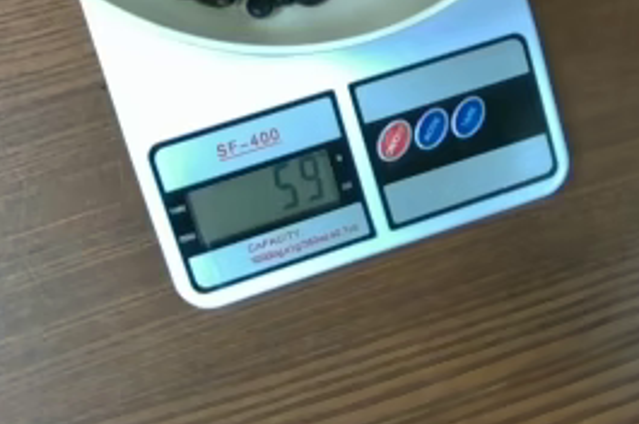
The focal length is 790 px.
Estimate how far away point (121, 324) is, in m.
0.289
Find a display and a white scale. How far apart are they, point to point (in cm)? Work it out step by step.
Display: pixel (242, 203), depth ≈ 27.7 cm
White scale: pixel (321, 155), depth ≈ 27.9 cm
Offset across the image ≈ 3.3 cm
Depth offset = 27.9 - 27.7 = 0.2 cm
Distance = sqrt(offset across the image^2 + depth offset^2) = sqrt(3.3^2 + 0.2^2) = 3.3 cm
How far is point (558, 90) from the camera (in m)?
0.312
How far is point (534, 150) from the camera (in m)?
0.291
